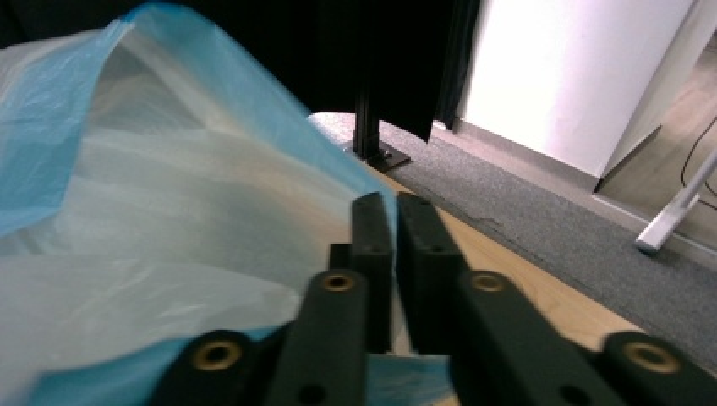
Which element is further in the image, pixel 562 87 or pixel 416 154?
pixel 416 154

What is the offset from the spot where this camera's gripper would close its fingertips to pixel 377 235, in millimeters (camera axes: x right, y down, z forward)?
(-4, 1, -25)

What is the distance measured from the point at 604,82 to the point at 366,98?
0.900 m

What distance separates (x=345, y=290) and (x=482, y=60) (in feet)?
5.900

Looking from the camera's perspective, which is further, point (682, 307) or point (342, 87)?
point (342, 87)

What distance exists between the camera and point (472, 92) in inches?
68.92

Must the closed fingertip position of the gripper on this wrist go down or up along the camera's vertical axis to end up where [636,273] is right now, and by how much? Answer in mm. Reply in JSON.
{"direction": "down", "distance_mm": 228}

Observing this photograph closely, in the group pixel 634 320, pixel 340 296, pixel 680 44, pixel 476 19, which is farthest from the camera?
pixel 476 19

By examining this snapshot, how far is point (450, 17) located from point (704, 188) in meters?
1.370

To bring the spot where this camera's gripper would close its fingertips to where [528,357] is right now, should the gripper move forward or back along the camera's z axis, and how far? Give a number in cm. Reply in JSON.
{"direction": "back", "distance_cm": 5.9}

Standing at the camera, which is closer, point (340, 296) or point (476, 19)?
point (340, 296)

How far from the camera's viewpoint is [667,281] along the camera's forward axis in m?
1.183

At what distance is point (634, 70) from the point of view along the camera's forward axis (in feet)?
4.201

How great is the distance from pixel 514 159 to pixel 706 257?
769 millimetres

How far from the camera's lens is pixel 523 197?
1526mm

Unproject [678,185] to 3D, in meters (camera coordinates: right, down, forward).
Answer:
(1.400, -0.075, 1.589)

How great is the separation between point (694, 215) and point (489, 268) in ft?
5.239

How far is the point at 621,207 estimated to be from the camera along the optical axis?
1459 mm

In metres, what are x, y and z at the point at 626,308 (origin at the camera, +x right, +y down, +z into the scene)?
(0.810, 0.320, 1.099)

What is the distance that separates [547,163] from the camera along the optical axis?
1633 mm

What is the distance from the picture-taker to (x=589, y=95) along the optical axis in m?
1.411

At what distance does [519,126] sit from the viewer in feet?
5.442

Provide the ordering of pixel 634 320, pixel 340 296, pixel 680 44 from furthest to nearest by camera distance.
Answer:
pixel 680 44 > pixel 634 320 > pixel 340 296

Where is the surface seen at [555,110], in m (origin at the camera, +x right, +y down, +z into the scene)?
(0.824, -0.382, 1.523)

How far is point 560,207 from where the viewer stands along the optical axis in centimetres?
147.6

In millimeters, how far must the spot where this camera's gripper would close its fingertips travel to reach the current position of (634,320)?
1295

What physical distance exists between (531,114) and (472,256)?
4.681 feet
